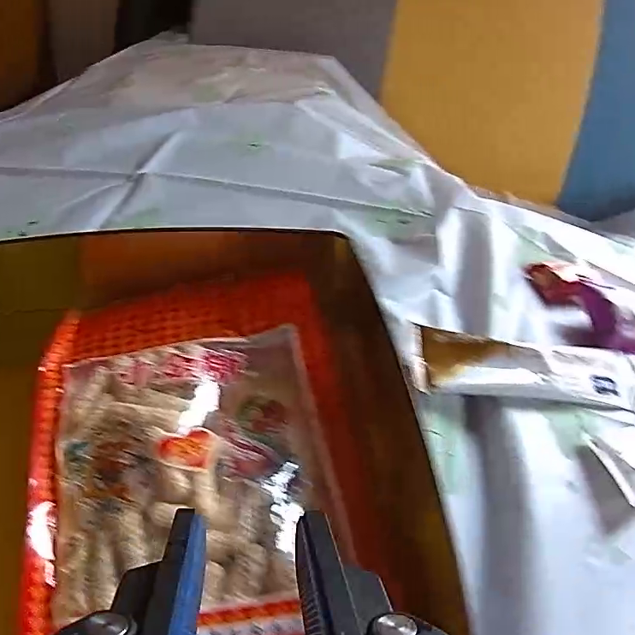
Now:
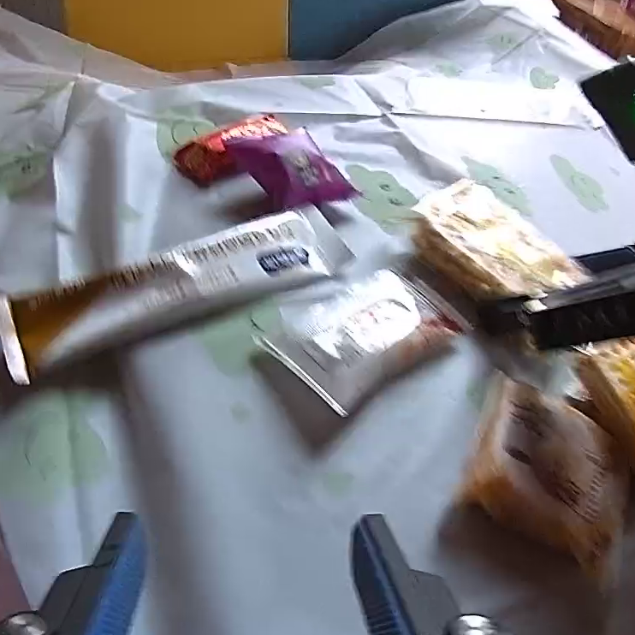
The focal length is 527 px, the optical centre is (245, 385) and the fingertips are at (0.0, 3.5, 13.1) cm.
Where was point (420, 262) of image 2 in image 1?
out of view
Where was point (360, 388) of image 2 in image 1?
out of view
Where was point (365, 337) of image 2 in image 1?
out of view
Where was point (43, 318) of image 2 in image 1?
[444, 352]
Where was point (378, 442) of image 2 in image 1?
out of view
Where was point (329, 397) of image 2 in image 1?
[630, 497]
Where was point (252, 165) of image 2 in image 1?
[590, 303]
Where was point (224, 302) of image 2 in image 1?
[566, 399]
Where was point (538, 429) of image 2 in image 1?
out of view
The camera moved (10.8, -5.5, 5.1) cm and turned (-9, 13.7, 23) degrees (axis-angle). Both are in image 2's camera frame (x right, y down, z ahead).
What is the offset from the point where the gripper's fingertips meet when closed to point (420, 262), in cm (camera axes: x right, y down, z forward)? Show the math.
Match in image 1: out of view, so can't triangulate
Depth by eye ≈ 26.1 cm
Right of the camera ≈ 9.2 cm
Down from the camera ≈ -6.5 cm
Offset = (right, down, depth) − fingertips = (9.2, -6.5, 26.1) − (0.0, 3.5, 13.1) = (9.2, -10.0, 13.0) cm
Between the fingers? no
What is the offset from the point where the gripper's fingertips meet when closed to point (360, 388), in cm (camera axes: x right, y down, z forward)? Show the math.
Match in image 1: out of view, so can't triangulate
Depth by eye ≈ 20.6 cm
Right of the camera = (x − centre x) × depth ÷ focal length = (360 − 245) × 20.6 ÷ 527 = 4.5 cm
Down from the camera = (y − centre y) × depth ÷ focal length = (388 − 385) × 20.6 ÷ 527 = 0.1 cm
Offset = (right, down, depth) − fingertips = (4.5, 0.1, 20.6) − (0.0, 3.5, 13.1) = (4.5, -3.4, 7.5) cm
Between the fingers? no
